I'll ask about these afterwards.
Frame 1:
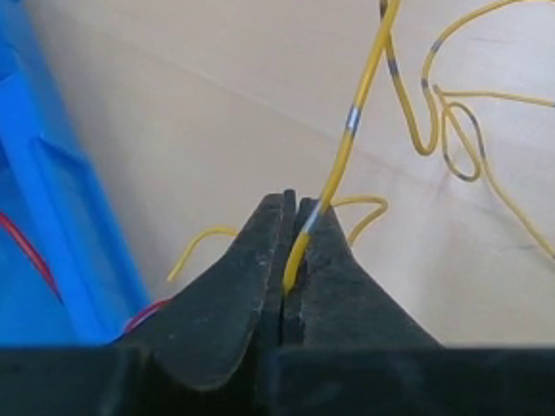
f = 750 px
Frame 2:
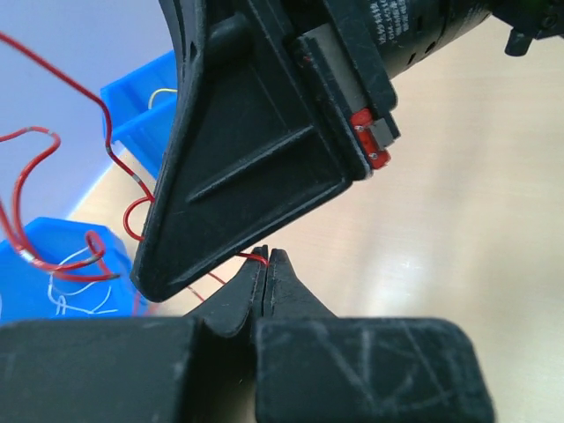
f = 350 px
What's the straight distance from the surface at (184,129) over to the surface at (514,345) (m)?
0.285

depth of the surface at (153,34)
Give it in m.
0.642

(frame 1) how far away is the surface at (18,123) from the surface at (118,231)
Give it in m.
0.052

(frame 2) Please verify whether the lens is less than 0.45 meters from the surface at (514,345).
Yes

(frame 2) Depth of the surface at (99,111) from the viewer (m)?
0.569

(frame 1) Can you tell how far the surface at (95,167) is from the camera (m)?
0.316

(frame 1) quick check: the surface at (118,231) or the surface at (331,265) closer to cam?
surface at (331,265)

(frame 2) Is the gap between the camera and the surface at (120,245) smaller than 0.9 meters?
Yes

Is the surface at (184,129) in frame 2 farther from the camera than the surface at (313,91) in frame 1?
No

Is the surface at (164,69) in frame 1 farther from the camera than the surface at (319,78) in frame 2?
Yes

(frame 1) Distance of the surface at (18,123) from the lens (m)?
0.265

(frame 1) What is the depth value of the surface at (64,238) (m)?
0.252

